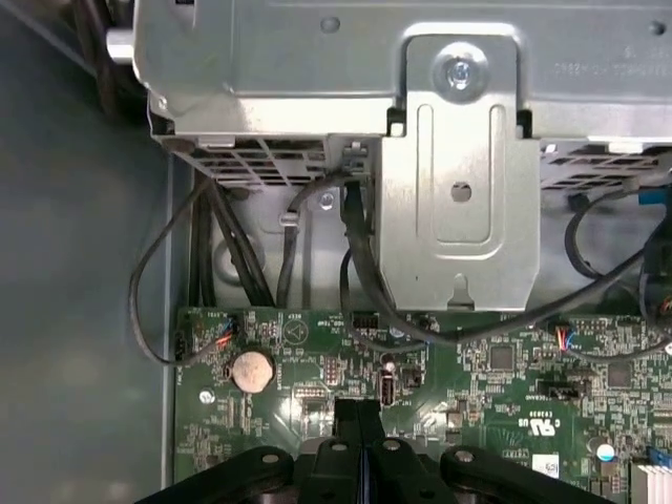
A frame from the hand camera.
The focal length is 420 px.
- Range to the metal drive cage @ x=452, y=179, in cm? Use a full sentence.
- From the lens, the metal drive cage @ x=452, y=179 is about 12.6 cm away.
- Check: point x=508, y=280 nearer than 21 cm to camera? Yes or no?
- Yes
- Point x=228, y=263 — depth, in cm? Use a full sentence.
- Looking through the camera, point x=228, y=263 is about 22.3 cm away.
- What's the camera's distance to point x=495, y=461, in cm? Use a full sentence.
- In camera coordinates, point x=495, y=461 has a depth of 10.2 cm.
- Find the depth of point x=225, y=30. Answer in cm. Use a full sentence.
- Point x=225, y=30 sits 12.8 cm from the camera.
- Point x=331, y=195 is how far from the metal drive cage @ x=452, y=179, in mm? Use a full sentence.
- distance from the metal drive cage @ x=452, y=179 to point x=331, y=195 is roughly 101 mm
